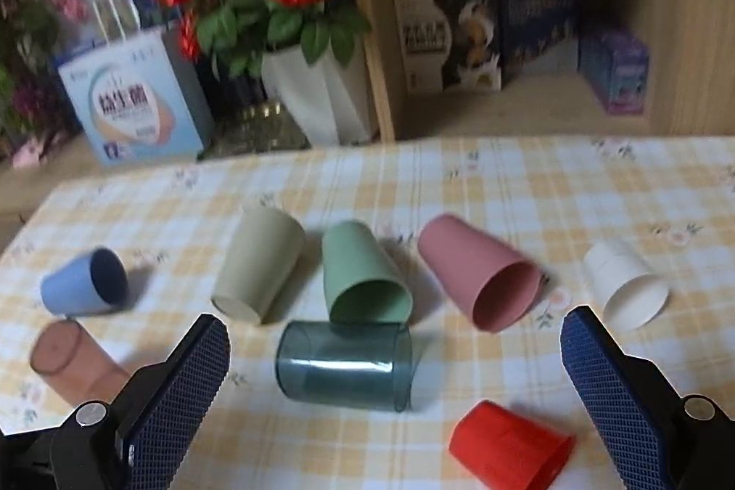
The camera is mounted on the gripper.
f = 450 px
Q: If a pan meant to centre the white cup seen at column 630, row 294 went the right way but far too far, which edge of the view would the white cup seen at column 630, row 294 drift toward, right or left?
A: Left
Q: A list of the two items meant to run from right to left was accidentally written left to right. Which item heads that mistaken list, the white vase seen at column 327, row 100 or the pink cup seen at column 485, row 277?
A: The white vase
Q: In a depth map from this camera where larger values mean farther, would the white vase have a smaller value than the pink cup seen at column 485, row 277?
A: No
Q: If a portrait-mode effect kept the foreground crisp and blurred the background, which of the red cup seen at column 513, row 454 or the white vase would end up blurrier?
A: The white vase
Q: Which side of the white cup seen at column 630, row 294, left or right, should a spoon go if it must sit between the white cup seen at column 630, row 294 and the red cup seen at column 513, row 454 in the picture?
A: Left
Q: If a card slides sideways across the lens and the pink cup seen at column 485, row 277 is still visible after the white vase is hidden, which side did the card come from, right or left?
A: Left
